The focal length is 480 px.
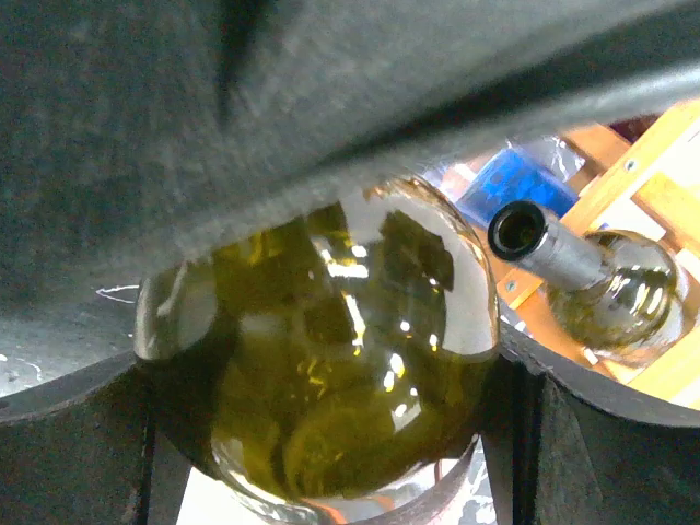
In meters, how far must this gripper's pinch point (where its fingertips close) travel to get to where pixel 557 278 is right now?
0.124

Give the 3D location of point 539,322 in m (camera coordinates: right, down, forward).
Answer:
(0.124, 0.039, 0.303)

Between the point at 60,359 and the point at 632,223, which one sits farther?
the point at 632,223

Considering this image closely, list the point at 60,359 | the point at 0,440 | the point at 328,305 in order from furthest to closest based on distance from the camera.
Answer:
the point at 60,359, the point at 328,305, the point at 0,440

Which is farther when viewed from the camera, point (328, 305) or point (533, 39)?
point (328, 305)

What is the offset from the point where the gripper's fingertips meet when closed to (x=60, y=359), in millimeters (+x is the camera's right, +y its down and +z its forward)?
(-132, 25, 72)

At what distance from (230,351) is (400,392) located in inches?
1.26

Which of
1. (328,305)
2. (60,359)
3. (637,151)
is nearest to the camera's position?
(328,305)

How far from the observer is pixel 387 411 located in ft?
0.282

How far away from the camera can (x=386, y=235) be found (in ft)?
0.295

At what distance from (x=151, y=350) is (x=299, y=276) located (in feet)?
0.113

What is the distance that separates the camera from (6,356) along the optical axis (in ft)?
0.684

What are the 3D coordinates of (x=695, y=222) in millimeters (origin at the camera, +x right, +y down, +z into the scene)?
(190, -22, 251)

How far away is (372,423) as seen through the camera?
8.6 cm

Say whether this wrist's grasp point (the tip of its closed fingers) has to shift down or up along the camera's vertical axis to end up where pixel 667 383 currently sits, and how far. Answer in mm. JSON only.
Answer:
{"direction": "down", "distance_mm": 42}

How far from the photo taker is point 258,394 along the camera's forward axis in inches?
3.39

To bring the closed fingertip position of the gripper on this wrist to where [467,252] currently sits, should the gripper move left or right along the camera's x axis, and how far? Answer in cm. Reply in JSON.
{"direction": "right", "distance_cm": 2.6}

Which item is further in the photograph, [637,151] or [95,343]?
[637,151]

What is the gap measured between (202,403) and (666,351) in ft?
0.839

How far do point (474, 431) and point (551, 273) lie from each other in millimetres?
145

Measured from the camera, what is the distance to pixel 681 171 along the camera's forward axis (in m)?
0.348

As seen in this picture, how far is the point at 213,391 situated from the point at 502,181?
326 mm

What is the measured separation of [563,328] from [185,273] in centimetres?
25.4

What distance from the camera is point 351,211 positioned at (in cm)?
9.0

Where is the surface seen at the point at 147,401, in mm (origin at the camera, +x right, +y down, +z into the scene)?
(-33, 23, 78)

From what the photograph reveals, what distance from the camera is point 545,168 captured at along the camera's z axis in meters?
0.352

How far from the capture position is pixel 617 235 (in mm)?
257
